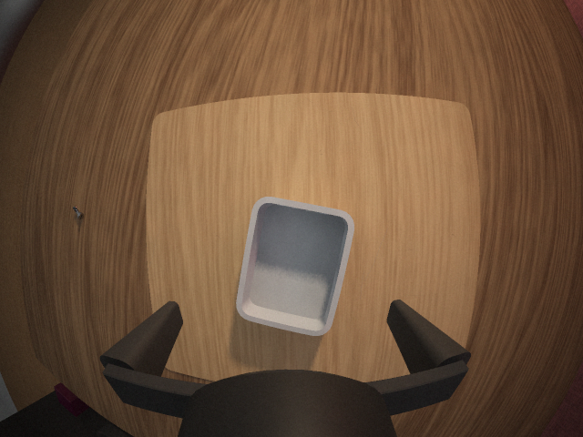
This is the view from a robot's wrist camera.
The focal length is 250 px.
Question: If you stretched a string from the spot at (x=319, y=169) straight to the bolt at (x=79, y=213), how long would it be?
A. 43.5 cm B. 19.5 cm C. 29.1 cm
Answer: C. 29.1 cm

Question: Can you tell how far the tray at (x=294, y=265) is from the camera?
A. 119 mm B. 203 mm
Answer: B. 203 mm

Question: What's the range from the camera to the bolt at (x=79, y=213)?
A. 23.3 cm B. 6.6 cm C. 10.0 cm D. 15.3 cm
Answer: A. 23.3 cm

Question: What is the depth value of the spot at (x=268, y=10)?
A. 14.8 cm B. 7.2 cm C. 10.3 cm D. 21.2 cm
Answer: D. 21.2 cm

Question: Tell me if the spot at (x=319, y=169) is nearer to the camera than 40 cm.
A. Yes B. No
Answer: A. Yes

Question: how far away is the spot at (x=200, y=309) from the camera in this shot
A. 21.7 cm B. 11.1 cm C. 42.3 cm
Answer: A. 21.7 cm

